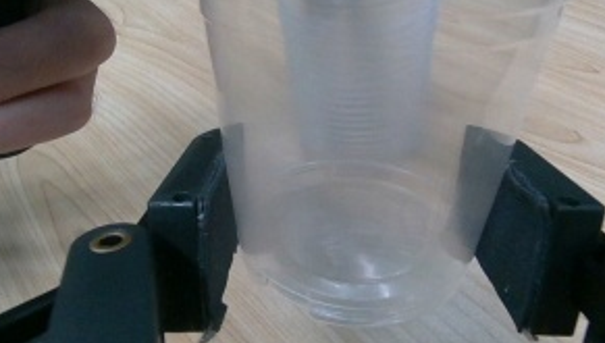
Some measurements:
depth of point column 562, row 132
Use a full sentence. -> Point column 562, row 132 appears at a camera distance of 0.248 metres.
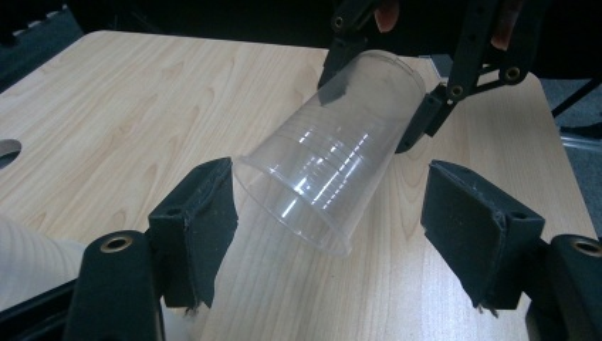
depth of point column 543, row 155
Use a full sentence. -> Point column 543, row 155 appears at a camera distance of 0.263 metres.
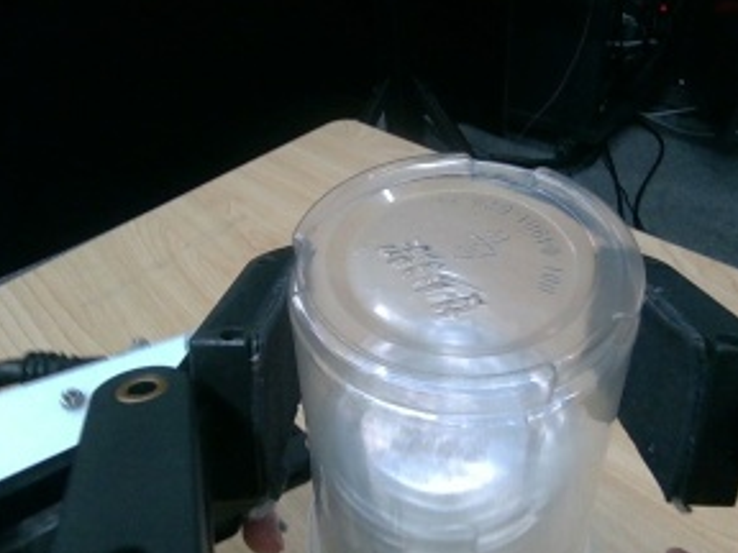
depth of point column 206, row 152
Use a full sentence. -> Point column 206, row 152 appears at a camera distance of 1.201 metres.
